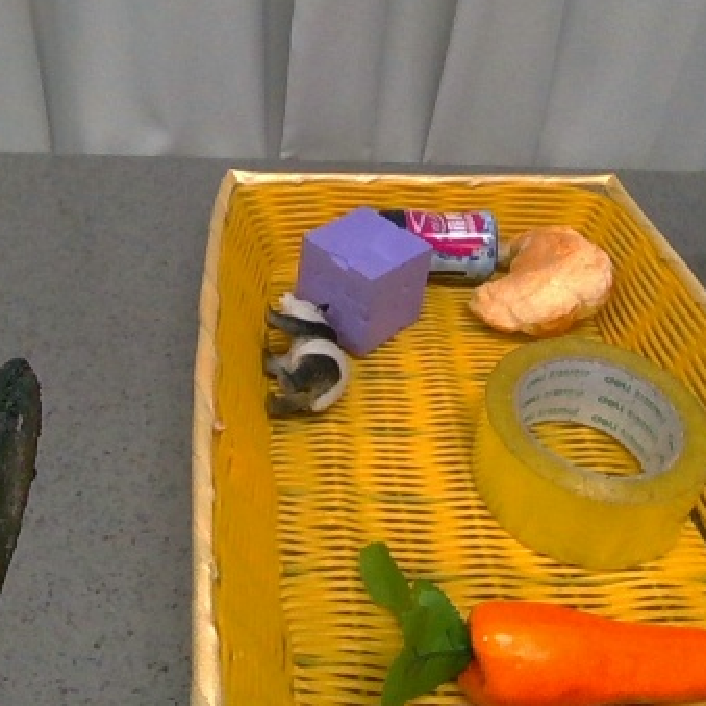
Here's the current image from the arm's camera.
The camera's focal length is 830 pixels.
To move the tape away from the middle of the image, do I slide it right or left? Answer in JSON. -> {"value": "right"}
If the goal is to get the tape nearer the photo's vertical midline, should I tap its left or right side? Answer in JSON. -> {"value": "right"}
